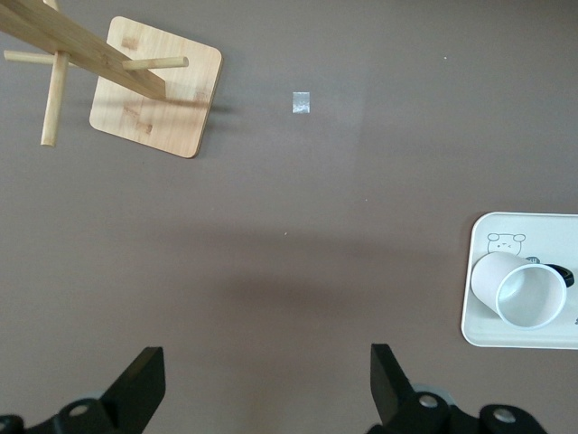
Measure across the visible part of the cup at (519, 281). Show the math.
Physical size ~ 9.3 cm
Opposite edges: (507, 323), (527, 259)
Size in pixels = sqrt((527 - 507)**2 + (323 - 259)**2) = 67 px
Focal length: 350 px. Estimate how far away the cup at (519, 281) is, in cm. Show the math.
Depth = focal length * physical size / size in pixels = 350 * 9.3 / 67 = 48.6 cm
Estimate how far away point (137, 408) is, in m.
0.12
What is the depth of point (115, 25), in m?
0.48
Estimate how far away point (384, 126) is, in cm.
51.2
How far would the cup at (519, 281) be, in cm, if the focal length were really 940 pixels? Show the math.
Depth = focal length * physical size / size in pixels = 940 * 9.3 / 67 = 130.5 cm
